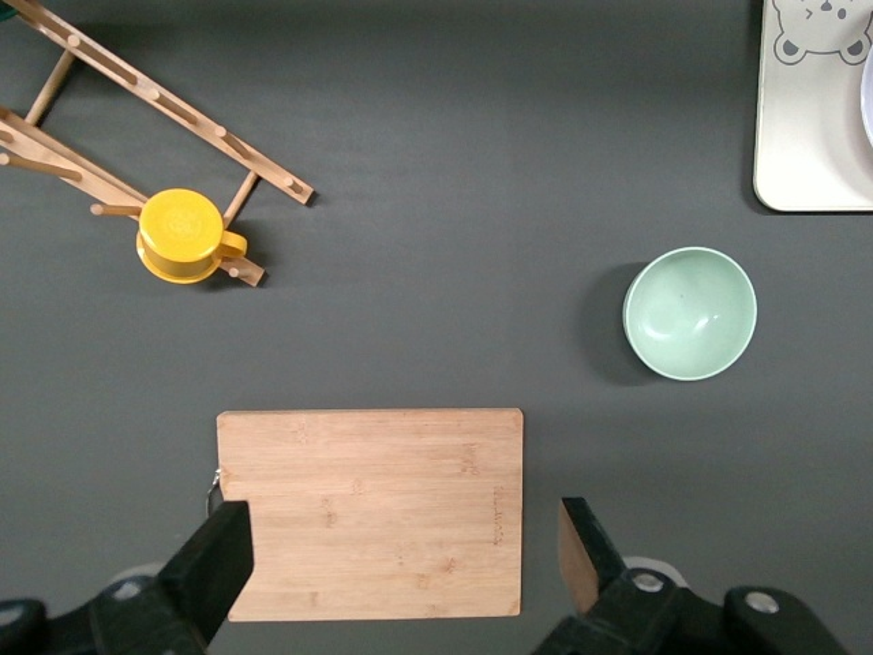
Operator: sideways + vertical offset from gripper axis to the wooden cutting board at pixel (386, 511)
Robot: It's 5.0 centimetres left and 17.1 centimetres down in the gripper's frame.
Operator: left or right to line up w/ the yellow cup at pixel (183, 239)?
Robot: From what I can see, left.
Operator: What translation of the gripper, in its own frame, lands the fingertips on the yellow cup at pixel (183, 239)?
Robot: In the gripper's frame, the offset from the fingertips to the yellow cup at pixel (183, 239) is 21.5 centimetres left, 11.8 centimetres up and 30.6 centimetres forward.
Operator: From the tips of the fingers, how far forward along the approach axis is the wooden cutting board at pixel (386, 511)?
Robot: Roughly 40.7 centimetres.
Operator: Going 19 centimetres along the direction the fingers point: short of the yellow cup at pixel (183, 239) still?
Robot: yes
